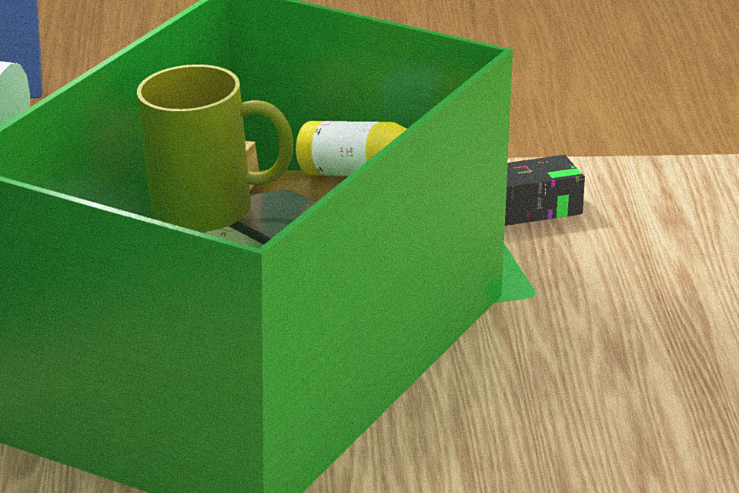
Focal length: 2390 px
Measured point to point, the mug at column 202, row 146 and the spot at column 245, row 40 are 0.21 m apart.
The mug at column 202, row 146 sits 1.78 m from the camera.
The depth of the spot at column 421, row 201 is 1.77 m.
